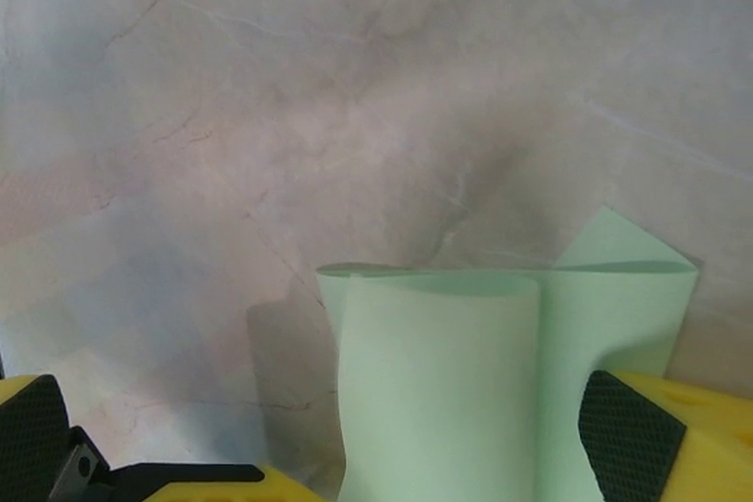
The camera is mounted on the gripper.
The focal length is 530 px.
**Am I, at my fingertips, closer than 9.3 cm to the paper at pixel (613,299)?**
yes

